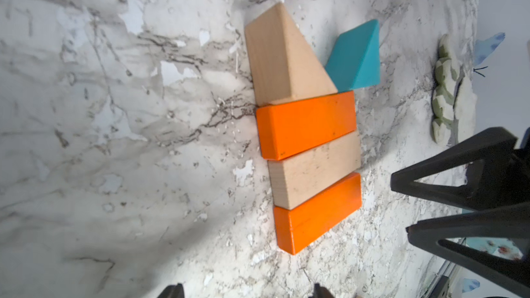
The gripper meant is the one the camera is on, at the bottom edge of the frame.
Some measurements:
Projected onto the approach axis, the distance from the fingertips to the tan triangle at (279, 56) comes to 6 cm.
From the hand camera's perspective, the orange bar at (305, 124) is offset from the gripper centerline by 5 cm up.
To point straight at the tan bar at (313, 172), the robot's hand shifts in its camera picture up.
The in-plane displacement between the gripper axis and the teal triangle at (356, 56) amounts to 7 cm to the right and 9 cm up.
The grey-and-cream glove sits 32 cm from the camera.
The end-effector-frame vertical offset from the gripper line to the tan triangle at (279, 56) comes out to 9 cm up.
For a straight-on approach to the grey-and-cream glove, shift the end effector 31 cm to the right and 4 cm up.
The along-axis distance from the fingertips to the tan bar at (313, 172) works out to 7 cm.
